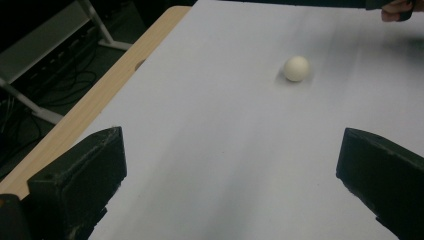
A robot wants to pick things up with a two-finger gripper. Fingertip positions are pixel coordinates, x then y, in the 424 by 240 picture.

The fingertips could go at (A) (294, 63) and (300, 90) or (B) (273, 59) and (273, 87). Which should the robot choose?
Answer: A

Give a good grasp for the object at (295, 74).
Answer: [[279, 65], [312, 88]]

